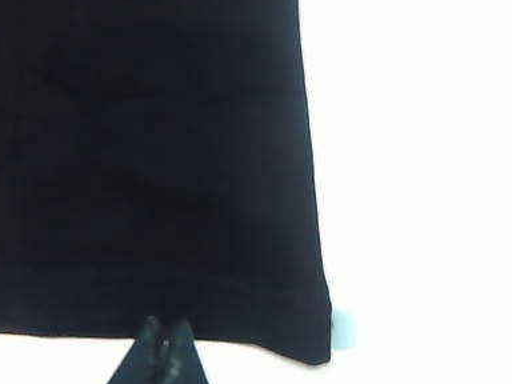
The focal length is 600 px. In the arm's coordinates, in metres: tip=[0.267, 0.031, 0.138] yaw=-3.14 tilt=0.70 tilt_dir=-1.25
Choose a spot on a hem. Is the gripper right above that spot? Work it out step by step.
Hem: pixel (59, 306)
Where the gripper would land: (291, 256)
Error right in the image ≈ -0.085 m
Error up in the image ≈ -0.022 m
Image right, in the arm's axes = (cos(yaw), sin(yaw)) = (cos(-3.14), sin(-3.14)) = (-1.000, -0.002)
Image up, in the arm's axes = (-sin(yaw), cos(yaw)) = (0.002, -1.000)
Move = error right · image right + error up · image up = -0.085 · (-1.000, -0.002) + (-0.022) · (0.002, -1.000) = (0.085, 0.022) m
New position = tip + move = (0.267, 0.031) + (0.085, 0.022) = (0.352, 0.053) m
Distance to move = √(0.085² + 0.022²) = 0.088 m
Lined up (within 0.02 m)? 0.088 ≥ 0.02, so no
